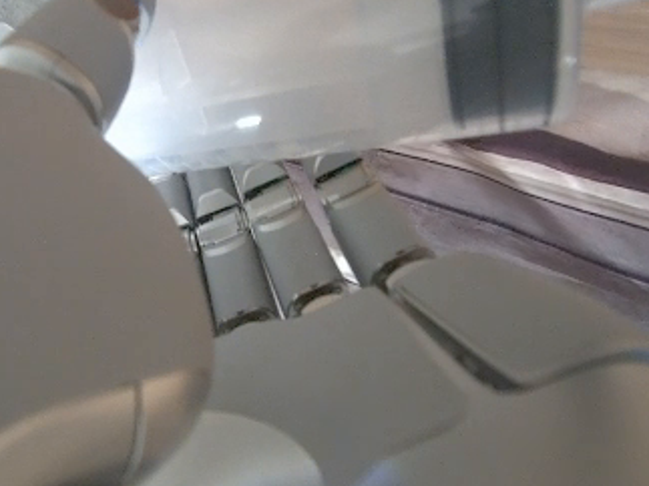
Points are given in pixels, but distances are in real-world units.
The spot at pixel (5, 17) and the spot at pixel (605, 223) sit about 101.3 centimeters from each other.
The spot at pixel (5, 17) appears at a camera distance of 74.7 centimeters.
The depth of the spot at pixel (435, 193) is 61.9 centimeters.
